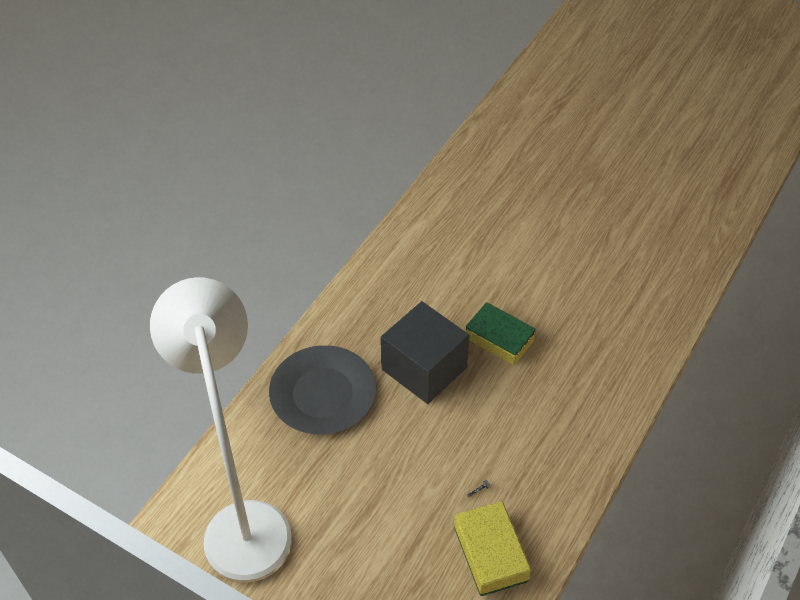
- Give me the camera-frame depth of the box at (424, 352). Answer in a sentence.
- It's 5.2 ft away.
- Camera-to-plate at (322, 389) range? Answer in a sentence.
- The camera is 5.3 ft from the plate at (322, 389).
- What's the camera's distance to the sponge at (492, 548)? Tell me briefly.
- 4.7 ft or so.
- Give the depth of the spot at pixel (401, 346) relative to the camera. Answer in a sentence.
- It's 5.2 ft away.
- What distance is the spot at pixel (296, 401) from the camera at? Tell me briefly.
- Looks like 5.3 ft.
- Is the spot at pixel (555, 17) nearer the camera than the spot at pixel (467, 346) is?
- no
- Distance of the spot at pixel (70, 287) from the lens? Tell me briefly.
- 9.4 ft.
